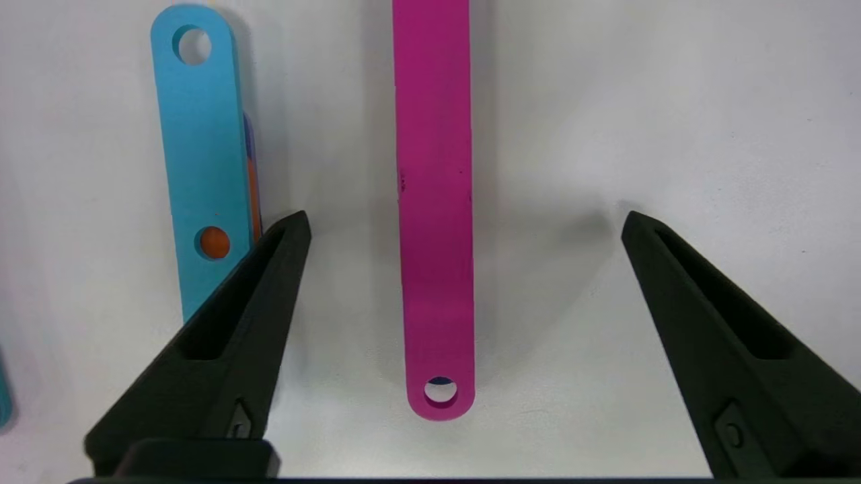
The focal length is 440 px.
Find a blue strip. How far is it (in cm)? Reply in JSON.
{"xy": [202, 168], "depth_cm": 11.4}
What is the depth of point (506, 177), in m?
0.128
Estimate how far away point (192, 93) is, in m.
0.111
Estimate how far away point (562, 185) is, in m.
0.129
